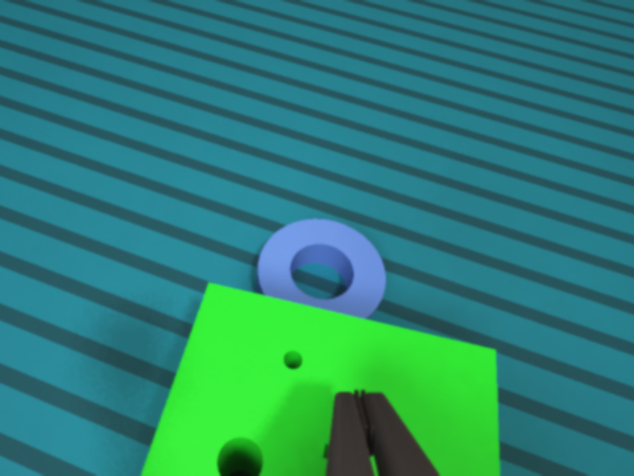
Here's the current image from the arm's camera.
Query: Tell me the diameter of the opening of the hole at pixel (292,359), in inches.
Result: 0.3
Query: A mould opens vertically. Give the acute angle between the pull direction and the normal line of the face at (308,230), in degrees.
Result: 0
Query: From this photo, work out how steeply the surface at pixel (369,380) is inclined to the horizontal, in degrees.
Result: 0
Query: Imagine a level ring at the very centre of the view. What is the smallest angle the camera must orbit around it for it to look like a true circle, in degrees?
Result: 35
